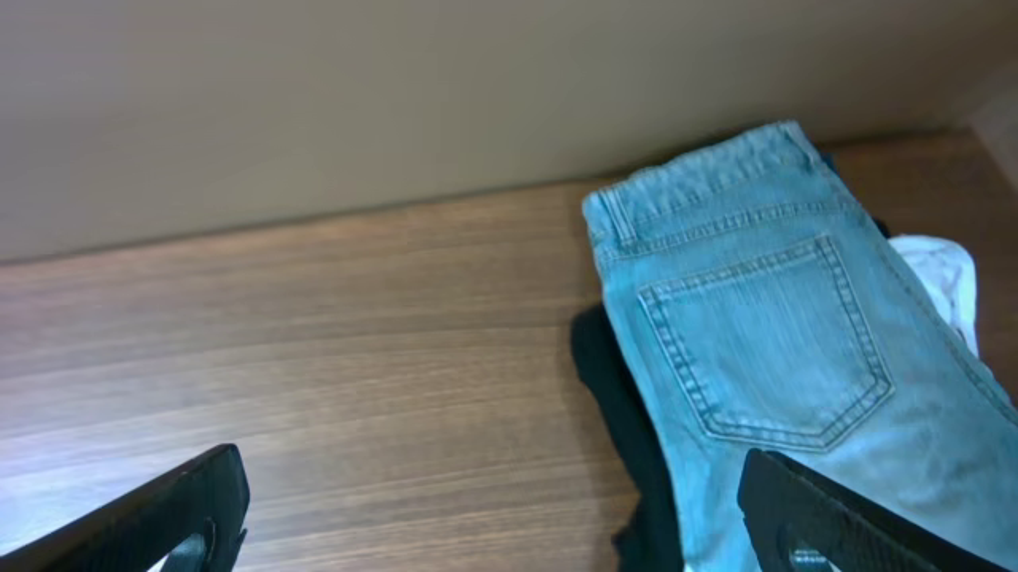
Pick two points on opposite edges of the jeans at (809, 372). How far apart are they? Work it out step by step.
Actual size ≈ 19.3 cm
Edges: (652, 422), (948, 329)
Size in pixels = √((948 - 652)² + (422 - 329)²) = 310 px
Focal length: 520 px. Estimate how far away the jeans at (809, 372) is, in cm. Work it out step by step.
Distance from the camera = focal length × actual size / size in pixels = 520 × 19.3 / 310 = 32.4 cm
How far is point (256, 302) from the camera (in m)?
0.385
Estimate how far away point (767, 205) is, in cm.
36.1
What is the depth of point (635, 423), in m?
0.333
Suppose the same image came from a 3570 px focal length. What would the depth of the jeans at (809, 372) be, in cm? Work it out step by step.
Distance from the camera = focal length × actual size / size in pixels = 3570 × 19.3 / 310 = 222.3 cm
